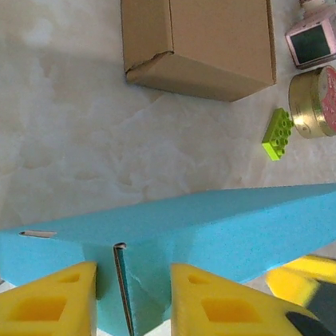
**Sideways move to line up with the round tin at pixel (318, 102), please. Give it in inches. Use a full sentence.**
Relative to the jaws, the side-to-side position of the round tin at pixel (318, 102) is 9.4 inches right.

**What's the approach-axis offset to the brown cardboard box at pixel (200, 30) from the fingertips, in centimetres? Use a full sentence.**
Ignoring sideways offset, the brown cardboard box at pixel (200, 30) is ahead of the fingertips along the gripper's axis by 19.1 centimetres.

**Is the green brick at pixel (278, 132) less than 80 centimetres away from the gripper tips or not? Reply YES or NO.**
YES

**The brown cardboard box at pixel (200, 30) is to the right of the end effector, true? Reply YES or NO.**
YES

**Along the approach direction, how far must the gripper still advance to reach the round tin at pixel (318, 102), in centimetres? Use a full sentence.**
In the pointing direction, the distance still to close between the jaws and the round tin at pixel (318, 102) is 33.2 centimetres.

